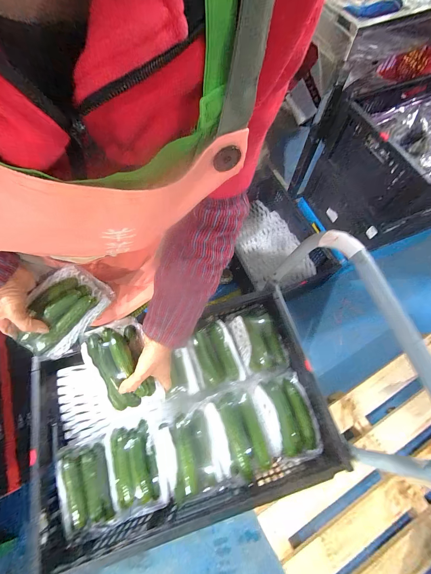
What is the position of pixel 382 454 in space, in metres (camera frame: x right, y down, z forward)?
(0.297, 0.298, 0.411)

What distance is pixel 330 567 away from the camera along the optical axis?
2.527 ft

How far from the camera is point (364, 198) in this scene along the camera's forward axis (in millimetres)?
853

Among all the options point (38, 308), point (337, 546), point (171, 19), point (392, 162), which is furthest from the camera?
point (337, 546)

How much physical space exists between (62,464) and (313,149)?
1.288 meters

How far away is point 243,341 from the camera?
56.7 centimetres

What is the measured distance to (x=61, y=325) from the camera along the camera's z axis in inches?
16.59

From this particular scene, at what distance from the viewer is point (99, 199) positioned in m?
0.148

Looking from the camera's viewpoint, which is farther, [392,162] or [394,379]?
[394,379]

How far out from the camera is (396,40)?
2.321ft

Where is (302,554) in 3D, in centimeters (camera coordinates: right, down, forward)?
(29.0, 89.6, 77.6)

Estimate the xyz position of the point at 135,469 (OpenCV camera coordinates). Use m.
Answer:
(-0.160, 0.366, 0.464)

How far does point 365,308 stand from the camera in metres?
1.048

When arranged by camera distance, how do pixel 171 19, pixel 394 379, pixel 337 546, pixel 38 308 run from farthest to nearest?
pixel 394 379, pixel 337 546, pixel 38 308, pixel 171 19

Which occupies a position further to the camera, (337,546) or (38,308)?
(337,546)

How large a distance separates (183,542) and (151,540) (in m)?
0.646

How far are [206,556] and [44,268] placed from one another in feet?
3.717

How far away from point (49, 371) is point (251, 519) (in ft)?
2.991

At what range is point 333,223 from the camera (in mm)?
1023

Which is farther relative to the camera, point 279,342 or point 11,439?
point 11,439

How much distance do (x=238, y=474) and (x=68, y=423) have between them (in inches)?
15.44

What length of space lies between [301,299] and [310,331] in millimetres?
166

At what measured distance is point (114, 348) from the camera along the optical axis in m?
0.401
